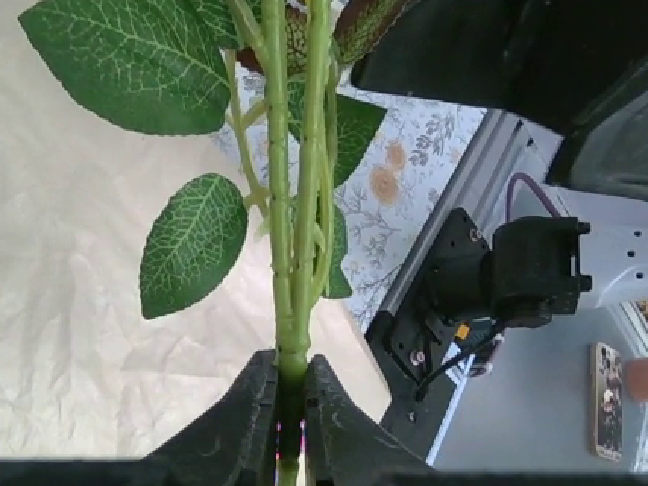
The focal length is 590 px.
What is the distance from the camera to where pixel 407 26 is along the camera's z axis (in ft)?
0.52

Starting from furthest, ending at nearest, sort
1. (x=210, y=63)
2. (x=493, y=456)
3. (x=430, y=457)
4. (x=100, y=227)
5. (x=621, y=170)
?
(x=493, y=456) > (x=430, y=457) > (x=100, y=227) > (x=210, y=63) > (x=621, y=170)

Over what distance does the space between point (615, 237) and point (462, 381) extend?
0.682ft

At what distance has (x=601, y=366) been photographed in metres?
0.79

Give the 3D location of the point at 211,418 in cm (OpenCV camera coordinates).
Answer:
(-1.9, 2.9, 9.6)

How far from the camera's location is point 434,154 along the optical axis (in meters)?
0.65

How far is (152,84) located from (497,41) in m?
0.11

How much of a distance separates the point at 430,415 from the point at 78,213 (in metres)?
0.36

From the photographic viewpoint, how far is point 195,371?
1.303 ft

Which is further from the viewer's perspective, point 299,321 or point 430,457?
point 430,457

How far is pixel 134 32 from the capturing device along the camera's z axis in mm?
139

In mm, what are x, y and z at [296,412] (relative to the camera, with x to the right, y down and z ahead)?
(-6, 36, 125)

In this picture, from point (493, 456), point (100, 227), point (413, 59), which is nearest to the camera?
point (413, 59)

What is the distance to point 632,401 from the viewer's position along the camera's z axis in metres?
0.85

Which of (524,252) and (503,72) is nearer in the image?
(503,72)

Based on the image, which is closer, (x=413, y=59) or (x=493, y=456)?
(x=413, y=59)

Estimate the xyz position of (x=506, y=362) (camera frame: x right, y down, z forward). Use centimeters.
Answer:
(20.2, 13.3, 66.0)

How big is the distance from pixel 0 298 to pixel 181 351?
11.8cm

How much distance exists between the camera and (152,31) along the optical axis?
0.14 m

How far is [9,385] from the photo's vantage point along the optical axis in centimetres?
32.1

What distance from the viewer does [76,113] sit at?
0.38 meters

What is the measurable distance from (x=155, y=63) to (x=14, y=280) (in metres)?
0.25

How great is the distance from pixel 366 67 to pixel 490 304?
1.355 ft
